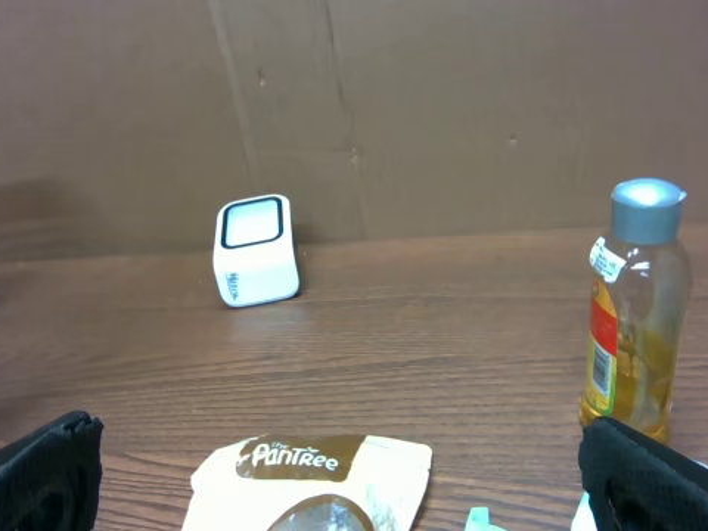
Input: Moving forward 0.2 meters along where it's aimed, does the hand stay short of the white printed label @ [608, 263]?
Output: nope
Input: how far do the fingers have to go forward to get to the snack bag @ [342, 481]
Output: 0.12 meters
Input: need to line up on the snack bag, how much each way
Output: 0.01 meters to the left, then 0.15 meters down
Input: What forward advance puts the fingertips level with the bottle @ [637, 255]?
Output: 0.15 meters
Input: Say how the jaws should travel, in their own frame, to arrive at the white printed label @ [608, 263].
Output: 0.13 meters to the right, then 0.03 meters down, then 0.16 meters forward
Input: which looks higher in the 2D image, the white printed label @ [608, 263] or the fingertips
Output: the white printed label @ [608, 263]
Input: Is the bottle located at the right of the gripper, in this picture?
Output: yep
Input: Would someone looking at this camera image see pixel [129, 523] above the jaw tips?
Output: nope
